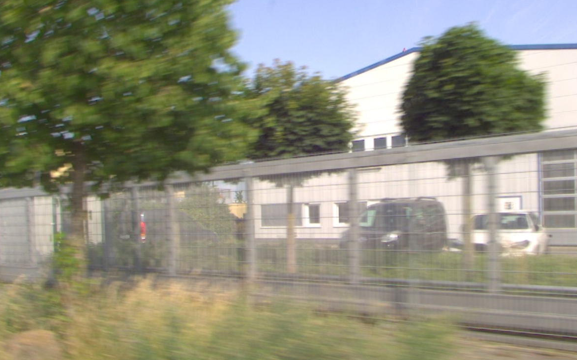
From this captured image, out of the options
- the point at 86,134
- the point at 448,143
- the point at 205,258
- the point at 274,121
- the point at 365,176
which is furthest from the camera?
the point at 205,258

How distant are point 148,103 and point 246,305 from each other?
3.72 m

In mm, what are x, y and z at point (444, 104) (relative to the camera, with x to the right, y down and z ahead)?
(2213, -1023, 6868)

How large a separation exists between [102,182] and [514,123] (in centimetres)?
538

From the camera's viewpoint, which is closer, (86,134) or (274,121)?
(86,134)

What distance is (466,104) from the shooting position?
6.60 metres

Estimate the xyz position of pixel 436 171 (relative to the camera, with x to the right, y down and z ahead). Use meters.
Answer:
(1.77, -0.10, 5.73)

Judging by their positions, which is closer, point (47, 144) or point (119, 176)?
point (47, 144)

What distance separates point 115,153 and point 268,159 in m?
3.98

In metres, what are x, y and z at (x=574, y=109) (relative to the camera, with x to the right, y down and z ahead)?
(11.55, -2.72, 19.23)

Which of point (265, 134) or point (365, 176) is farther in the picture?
point (265, 134)

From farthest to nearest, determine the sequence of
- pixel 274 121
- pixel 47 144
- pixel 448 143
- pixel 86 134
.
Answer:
pixel 274 121 → pixel 448 143 → pixel 86 134 → pixel 47 144

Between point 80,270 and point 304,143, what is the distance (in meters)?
4.43

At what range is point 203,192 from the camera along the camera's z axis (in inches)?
310

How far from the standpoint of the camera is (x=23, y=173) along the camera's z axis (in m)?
4.25

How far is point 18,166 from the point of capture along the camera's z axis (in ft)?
12.7

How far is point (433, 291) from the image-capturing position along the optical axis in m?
5.66

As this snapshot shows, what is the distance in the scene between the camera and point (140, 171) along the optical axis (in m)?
4.98

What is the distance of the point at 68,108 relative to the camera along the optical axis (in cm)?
387

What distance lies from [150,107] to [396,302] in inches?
142

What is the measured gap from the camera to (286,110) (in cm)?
817

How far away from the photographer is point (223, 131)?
14.9 ft

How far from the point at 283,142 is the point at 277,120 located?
1.18 feet
